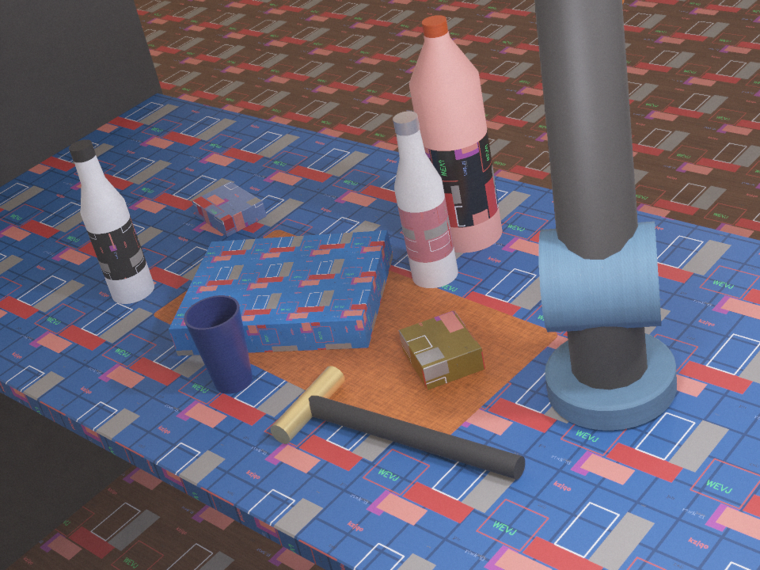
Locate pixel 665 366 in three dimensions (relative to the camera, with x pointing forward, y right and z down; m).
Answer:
(1.300, 0.305, 0.087)

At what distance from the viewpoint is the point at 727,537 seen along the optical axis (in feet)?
3.74

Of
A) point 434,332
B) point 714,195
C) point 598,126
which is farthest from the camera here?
point 714,195

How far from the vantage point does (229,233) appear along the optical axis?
69.22 inches

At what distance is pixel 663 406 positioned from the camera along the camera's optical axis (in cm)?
128.4

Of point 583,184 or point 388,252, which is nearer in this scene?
point 583,184

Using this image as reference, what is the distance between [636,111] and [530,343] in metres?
1.94

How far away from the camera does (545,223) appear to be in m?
1.64

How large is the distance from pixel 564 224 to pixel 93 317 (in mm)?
728

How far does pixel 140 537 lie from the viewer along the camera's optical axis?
7.380 ft

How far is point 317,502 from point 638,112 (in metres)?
2.19

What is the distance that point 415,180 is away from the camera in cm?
147.7

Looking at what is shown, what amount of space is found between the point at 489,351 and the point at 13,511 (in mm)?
1175

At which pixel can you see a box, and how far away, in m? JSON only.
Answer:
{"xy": [229, 208], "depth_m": 1.770}

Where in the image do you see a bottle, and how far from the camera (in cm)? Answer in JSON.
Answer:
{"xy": [422, 208], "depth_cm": 149.2}

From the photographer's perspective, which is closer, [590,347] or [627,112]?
[627,112]

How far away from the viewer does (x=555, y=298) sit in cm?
121.5

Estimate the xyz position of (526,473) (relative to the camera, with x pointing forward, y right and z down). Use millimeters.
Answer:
(1257, 152, 194)

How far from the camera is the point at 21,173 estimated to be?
2055mm
